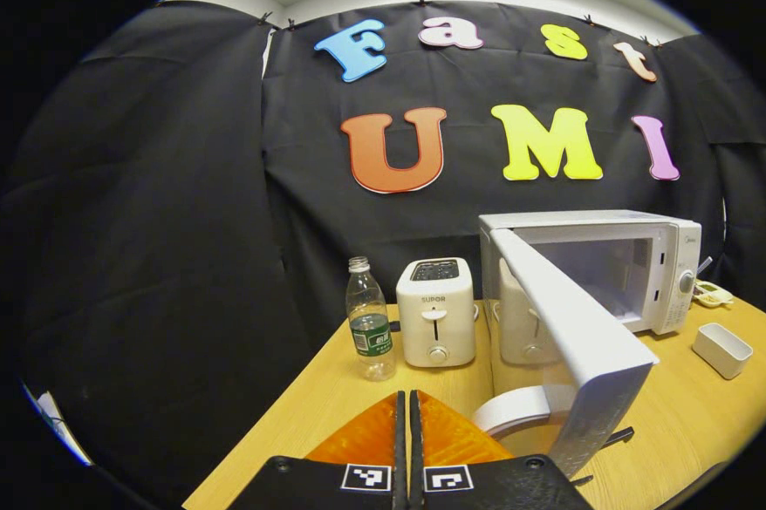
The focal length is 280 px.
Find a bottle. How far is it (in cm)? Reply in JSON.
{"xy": [365, 302], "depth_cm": 37.4}
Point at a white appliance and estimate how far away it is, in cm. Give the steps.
Location: (435, 282)
Edges: (399, 317), (475, 308)
Span in pixels = sqrt((475 - 399)**2 + (317 - 308)**2) = 77 px
Physical span ~ 11.3 cm
Distance = focal length * physical span / span in pixels = 280 * 11.3 / 77 = 41.1 cm
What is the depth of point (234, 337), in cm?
58.8
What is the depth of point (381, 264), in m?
0.768
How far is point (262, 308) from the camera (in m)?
0.666
